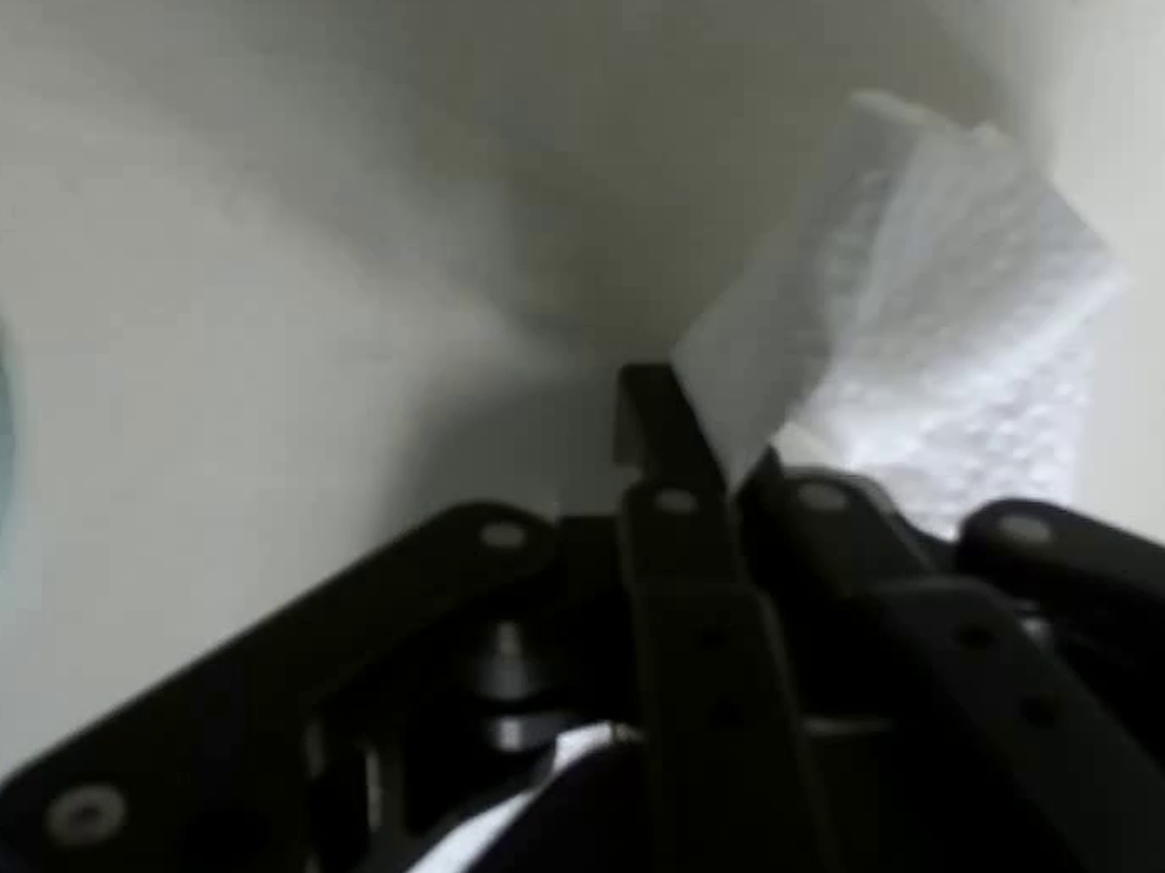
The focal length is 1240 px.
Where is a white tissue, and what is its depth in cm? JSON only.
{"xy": [885, 356], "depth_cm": 15.0}
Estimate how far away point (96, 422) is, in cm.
17.5
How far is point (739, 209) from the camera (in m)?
0.170
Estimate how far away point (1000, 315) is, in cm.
15.3
